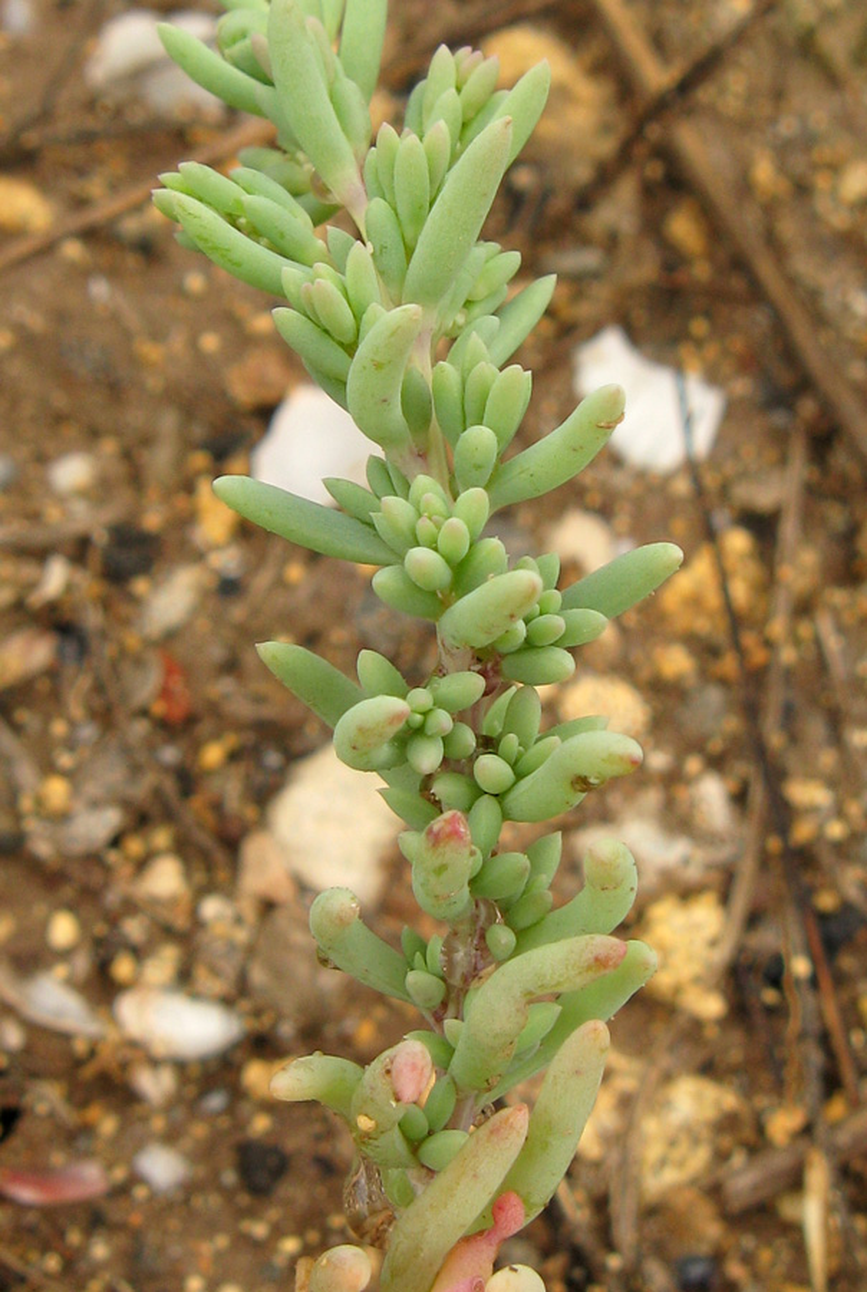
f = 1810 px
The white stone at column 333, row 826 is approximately 1.2 centimetres in width.
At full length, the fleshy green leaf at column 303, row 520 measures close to 1.3 centimetres.
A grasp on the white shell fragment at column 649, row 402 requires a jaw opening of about 1.2 centimetres.
